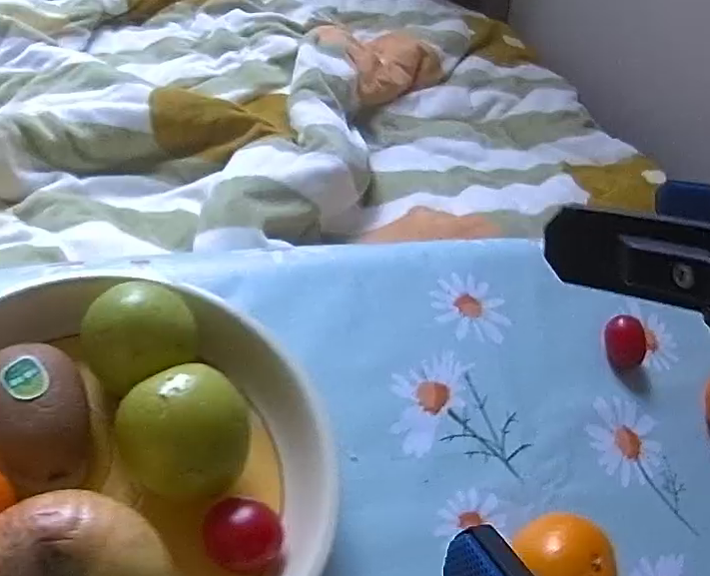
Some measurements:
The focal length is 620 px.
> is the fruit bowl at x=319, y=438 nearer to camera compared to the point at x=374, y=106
Yes.
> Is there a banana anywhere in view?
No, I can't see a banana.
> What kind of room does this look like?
It looks like a bedroom, with a bed covered in rumpled bedding in the background.
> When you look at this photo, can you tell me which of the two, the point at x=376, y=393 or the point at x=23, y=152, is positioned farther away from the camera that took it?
point at x=23, y=152
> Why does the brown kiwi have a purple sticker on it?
The sticker on the kiwi is actually green, and it looks like a produce label.
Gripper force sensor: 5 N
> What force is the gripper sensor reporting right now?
5 N
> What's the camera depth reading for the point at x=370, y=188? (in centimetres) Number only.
75.3
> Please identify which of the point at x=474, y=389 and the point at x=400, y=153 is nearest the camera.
point at x=474, y=389
